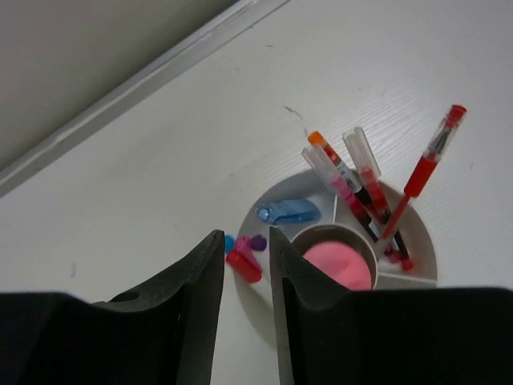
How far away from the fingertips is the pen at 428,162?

approx. 0.125 m

